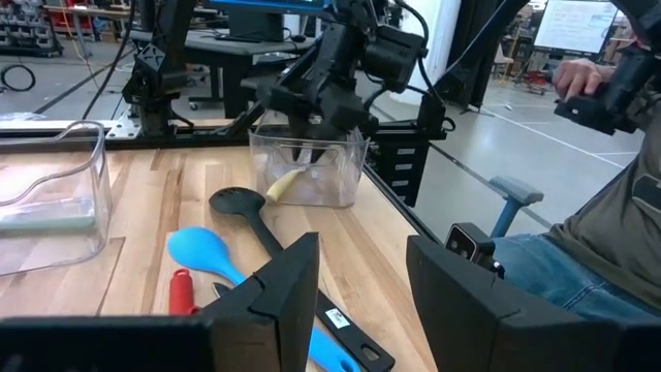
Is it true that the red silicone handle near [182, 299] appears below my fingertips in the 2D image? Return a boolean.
true
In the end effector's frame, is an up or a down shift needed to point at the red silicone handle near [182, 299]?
down
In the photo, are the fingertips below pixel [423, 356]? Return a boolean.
false
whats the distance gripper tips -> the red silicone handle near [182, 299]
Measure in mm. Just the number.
260
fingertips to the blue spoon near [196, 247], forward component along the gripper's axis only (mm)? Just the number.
241
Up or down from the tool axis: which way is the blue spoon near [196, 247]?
down
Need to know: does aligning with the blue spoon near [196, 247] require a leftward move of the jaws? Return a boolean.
true
